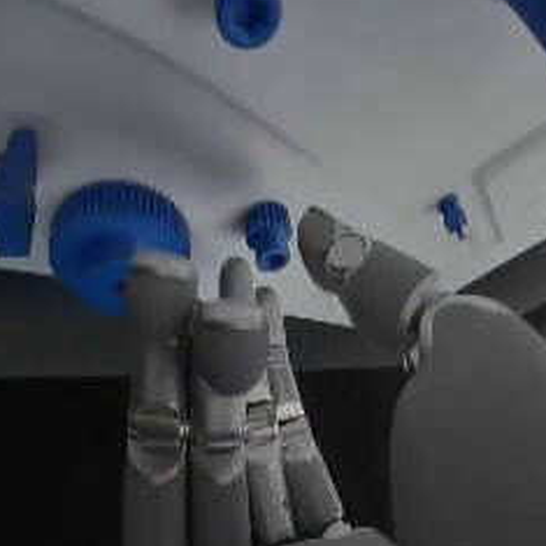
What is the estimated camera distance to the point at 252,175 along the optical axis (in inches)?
5.06

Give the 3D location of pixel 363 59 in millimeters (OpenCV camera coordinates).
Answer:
(24, -52, 85)

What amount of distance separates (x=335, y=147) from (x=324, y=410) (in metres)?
0.844

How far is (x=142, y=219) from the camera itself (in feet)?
0.382

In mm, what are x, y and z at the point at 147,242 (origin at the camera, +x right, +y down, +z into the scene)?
(-49, -11, 122)

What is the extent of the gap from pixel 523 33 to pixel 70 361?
0.314 metres

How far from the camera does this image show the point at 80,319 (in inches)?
7.41

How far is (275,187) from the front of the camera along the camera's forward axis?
0.136 m

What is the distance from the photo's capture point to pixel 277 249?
135 mm

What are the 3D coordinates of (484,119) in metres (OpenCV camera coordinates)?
(0.088, -0.059, 0.114)

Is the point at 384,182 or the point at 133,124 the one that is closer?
the point at 133,124

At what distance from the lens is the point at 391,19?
0.074m

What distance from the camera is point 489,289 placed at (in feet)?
1.064

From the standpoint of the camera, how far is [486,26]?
0.073 metres

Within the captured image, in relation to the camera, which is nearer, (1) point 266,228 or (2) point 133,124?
(2) point 133,124

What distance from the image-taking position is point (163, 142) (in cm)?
10.7

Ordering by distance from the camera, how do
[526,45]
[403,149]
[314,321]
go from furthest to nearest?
1. [314,321]
2. [403,149]
3. [526,45]

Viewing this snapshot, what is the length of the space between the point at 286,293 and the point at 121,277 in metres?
0.118

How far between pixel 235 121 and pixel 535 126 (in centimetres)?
14.1

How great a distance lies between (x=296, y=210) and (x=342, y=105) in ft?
0.191

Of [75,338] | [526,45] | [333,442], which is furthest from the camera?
[333,442]

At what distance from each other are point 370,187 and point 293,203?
37 mm
